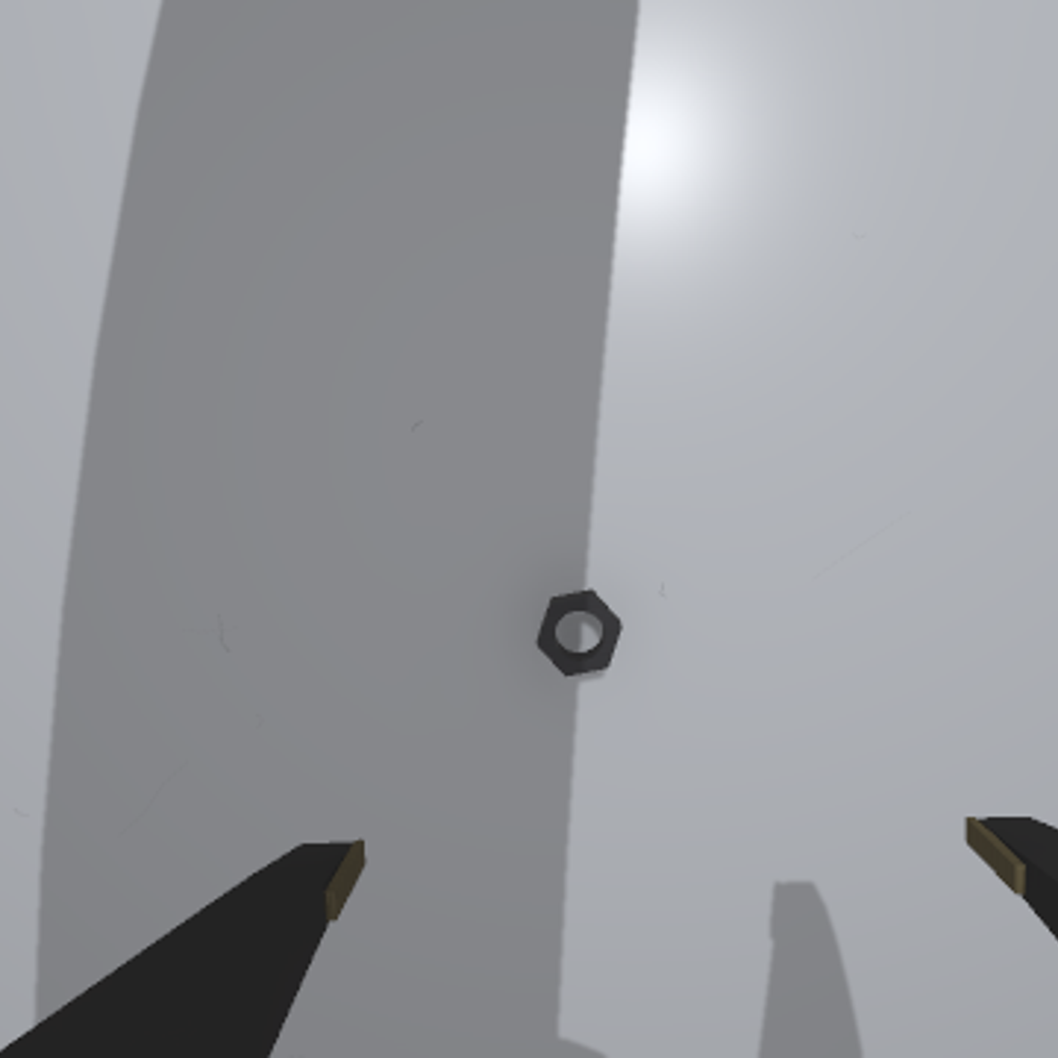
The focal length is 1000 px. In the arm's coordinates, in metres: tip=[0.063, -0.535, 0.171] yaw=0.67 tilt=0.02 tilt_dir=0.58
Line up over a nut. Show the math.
Nut: pixel (580, 659)
Spot straight below the gripper: (621, 666)
Gap right in the picture ≈ -0.010 m
Gap up in the picture ≈ 0.004 m
Picture right, in the arm's axes = (cos(yaw), sin(yaw)) = (cos(0.67), sin(0.67)) = (0.784, 0.621)
Picture up, in the arm's axes = (-sin(yaw), cos(yaw)) = (-0.621, 0.784)
Move = gap right * picture right + gap up * picture up = -0.010 * (0.784, 0.621) + 0.004 * (-0.621, 0.784) = (-0.010, -0.003) m
New position = tip + move = (0.063, -0.535) + (-0.010, -0.003) = (0.053, -0.538) m
Length of the move = sqrt((-0.010)^2 + (-0.003)^2) = 0.010 m
Lined up before the move (within 0.02 m)? 0.010 < 0.02, so yes
